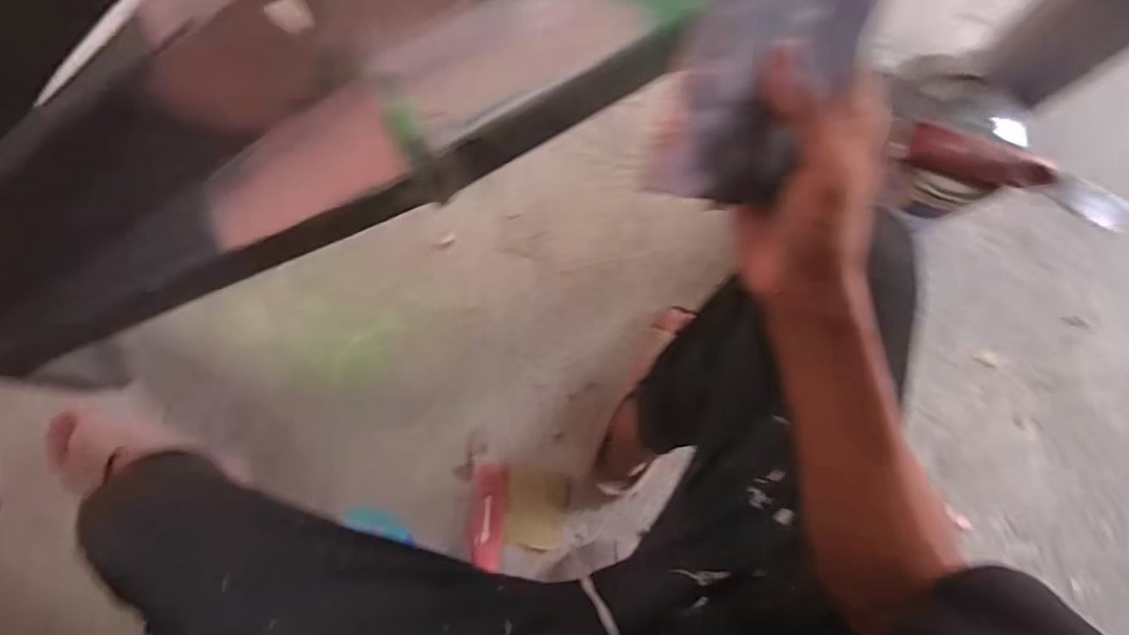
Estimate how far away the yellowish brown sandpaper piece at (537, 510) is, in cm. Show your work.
Endpoints: (536, 467), (536, 553)
Real span ≈ 12.7 cm
Span in pixels = 553 − 467 = 86 px
Focal length ≈ 590 px
Depth = focal length × real span / span in pixels = 590 × 12.7 / 86 = 87.1 cm
